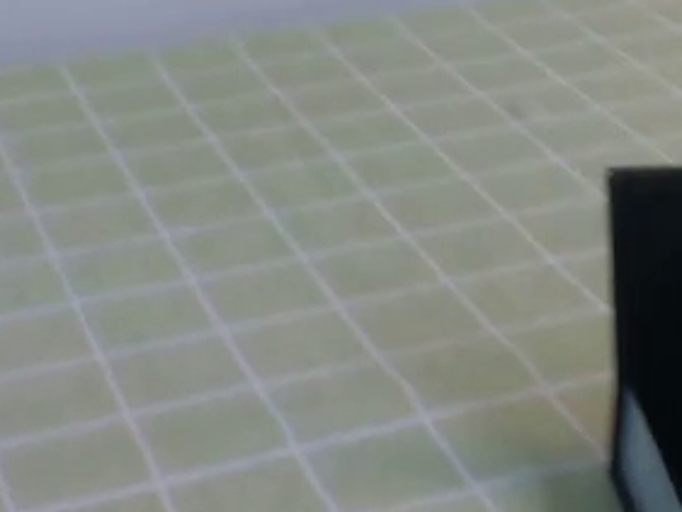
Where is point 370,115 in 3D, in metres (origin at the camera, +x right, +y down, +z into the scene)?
(0.014, -0.068, 0.706)

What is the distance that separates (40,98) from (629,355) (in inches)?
14.67

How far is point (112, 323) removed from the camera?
54.4 centimetres

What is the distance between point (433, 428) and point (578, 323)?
0.280 feet

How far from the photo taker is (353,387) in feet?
1.67

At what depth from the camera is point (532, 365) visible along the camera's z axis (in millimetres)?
519

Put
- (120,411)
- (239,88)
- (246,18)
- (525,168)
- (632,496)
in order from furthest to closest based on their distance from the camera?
(246,18)
(239,88)
(525,168)
(120,411)
(632,496)

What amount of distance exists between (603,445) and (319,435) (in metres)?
0.09

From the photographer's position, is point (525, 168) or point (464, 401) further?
point (525, 168)

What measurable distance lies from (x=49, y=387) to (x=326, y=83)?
0.923ft

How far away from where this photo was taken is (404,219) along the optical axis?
2.015 ft

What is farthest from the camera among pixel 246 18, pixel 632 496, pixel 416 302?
pixel 246 18

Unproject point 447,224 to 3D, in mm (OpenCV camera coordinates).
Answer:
(45, -13, 610)

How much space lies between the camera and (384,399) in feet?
1.65

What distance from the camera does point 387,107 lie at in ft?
2.34

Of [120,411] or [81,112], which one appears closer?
[120,411]

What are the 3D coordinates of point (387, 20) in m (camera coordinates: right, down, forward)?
(0.026, -0.132, 0.818)

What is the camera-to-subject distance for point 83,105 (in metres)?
0.71

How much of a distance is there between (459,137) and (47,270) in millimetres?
212

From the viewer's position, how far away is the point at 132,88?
73.2 centimetres

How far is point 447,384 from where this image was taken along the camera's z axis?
509 millimetres

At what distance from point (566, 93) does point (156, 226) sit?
0.23 m

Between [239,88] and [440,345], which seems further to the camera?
[239,88]
